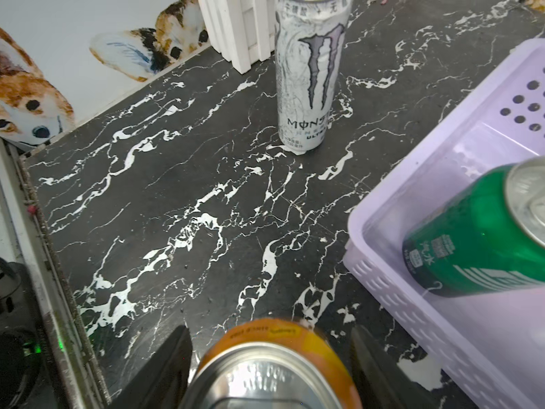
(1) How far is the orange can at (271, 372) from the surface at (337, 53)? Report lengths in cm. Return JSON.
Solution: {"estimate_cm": 20.5}
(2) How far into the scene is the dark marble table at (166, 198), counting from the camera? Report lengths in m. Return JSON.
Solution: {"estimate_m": 0.270}
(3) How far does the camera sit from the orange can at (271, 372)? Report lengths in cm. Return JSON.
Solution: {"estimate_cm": 6.9}
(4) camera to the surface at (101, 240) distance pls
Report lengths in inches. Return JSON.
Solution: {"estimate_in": 10.0}
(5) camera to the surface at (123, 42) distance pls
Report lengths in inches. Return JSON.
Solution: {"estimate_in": 14.7}
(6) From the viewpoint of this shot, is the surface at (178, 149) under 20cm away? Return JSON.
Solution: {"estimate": false}
